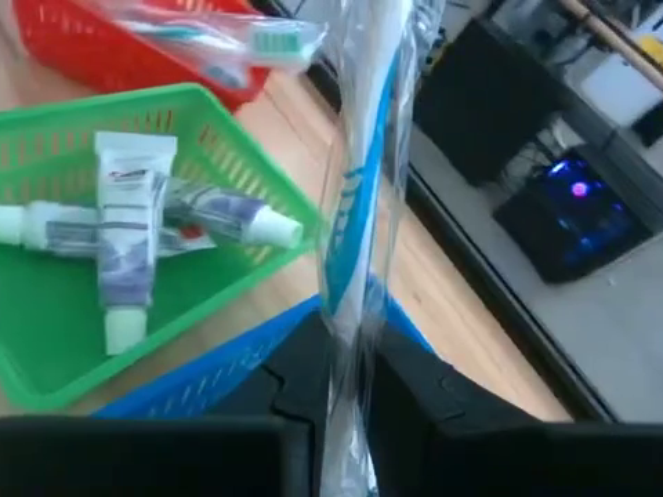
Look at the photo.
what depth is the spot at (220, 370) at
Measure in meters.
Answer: 0.161 meters
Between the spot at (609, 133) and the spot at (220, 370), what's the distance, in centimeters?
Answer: 253.6 centimeters
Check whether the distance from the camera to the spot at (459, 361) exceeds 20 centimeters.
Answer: Yes
